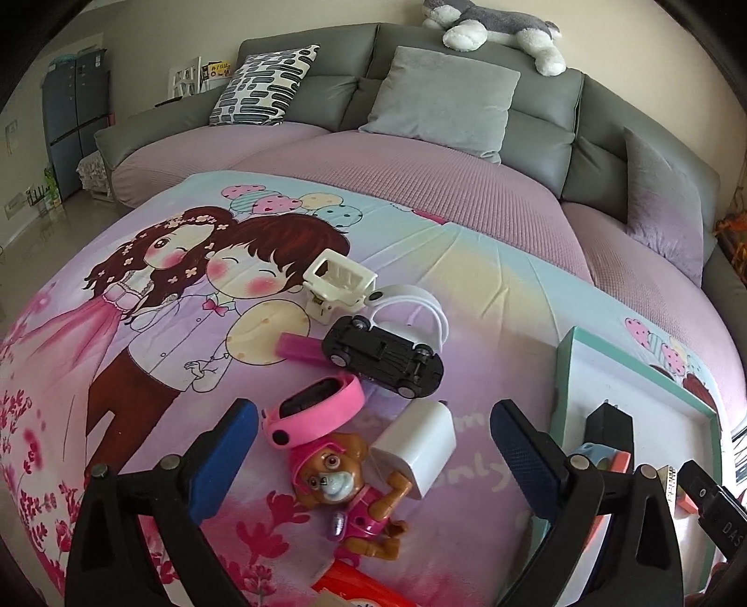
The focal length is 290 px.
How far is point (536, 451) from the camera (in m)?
0.071
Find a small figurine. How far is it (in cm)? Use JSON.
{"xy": [325, 466], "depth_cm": 12.5}
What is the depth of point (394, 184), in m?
0.438
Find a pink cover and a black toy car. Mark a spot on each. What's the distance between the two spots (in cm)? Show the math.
Pink cover: pixel (613, 247), depth ≈ 44.4 cm
Black toy car: pixel (382, 357), depth ≈ 17.0 cm
Difference across the image ≈ 54.9 cm
Depth difference = 44.4 - 17.0 = 27.4 cm
Distance = √(difference across the image² + depth difference²) = √(54.9² + 27.4²) = 61.4 cm
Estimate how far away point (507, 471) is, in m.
0.154
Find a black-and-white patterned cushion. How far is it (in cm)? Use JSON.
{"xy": [257, 95], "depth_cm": 72.2}
